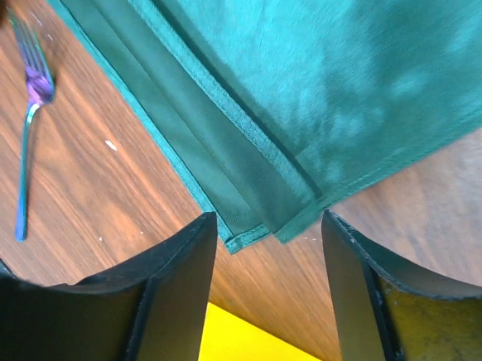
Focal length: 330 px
Is 'go left' good advice for getting the gripper to the fork located at <39, 81>, judging by the camera view?
=> yes
If only the left half of the picture were kept, would the fork located at <39, 81> be cropped out?
=> no
